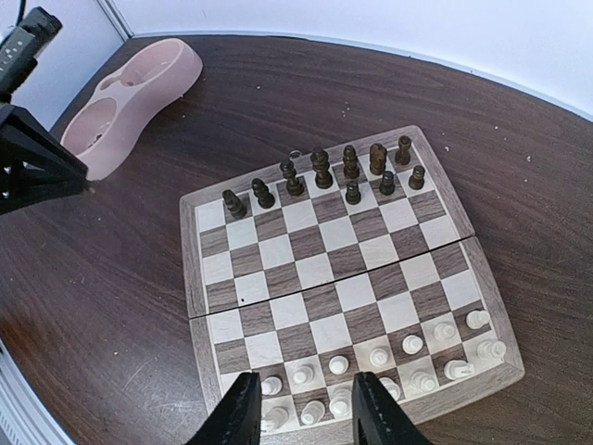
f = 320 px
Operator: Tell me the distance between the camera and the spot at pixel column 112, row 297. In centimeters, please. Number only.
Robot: 33.7
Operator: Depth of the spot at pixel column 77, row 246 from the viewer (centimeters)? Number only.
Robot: 38.2
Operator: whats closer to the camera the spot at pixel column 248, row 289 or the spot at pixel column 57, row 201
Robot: spot at pixel column 248, row 289
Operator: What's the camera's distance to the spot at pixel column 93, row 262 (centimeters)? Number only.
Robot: 36.4
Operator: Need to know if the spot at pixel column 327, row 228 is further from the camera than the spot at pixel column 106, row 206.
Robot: no
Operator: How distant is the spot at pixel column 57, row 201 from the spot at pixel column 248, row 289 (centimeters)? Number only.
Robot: 41.2
